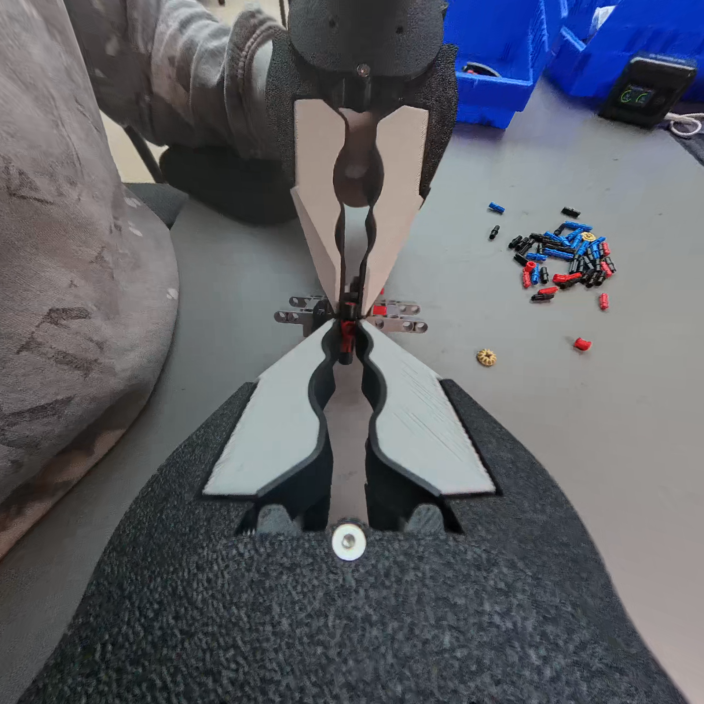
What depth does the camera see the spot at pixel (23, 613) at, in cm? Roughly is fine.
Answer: 14 cm
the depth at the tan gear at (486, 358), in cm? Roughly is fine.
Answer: 21 cm
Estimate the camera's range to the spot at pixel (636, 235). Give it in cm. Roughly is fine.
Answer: 28 cm
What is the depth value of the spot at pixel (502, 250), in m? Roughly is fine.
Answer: 0.27 m
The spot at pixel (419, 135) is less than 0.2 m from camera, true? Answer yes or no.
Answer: yes
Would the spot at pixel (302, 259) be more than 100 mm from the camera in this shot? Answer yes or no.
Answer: yes
